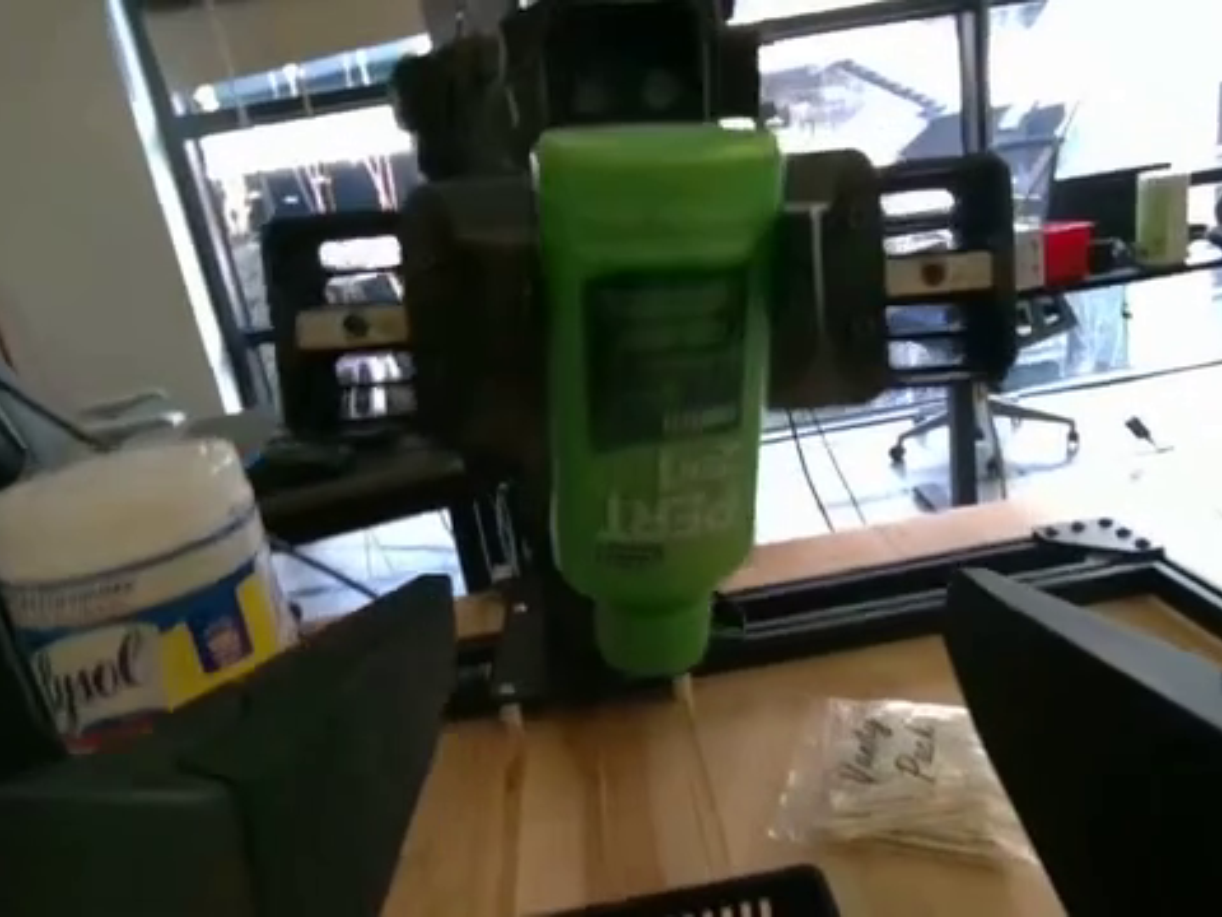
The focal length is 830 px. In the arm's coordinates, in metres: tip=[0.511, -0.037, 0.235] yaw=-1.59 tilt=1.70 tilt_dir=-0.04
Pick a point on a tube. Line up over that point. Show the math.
Tube: at (653, 383)
Spot straight below the gripper: below the picture
Gap right in the picture ≈ -0.004 m
Gap up in the picture ≈ 0.025 m
Picture right, in the arm's axes = (cos(yaw), sin(yaw)) = (cos(-1.59), sin(-1.59)) = (-0.019, -1.000)
Picture up, in the arm's axes = (-sin(yaw), cos(yaw)) = (1.000, -0.019)
Move = gap right × picture right + gap up × picture up = -0.004 × (-0.019, -1.000) + 0.025 × (1.000, -0.019) = (0.025, 0.004) m
New position = tip + move = (0.511, -0.037) + (0.025, 0.004) = (0.536, -0.033) m
Length of the move = √(0.025² + 0.004²) = 0.025 m
Lined up already (within 0.02 m)? 0.025 ≥ 0.02, so no
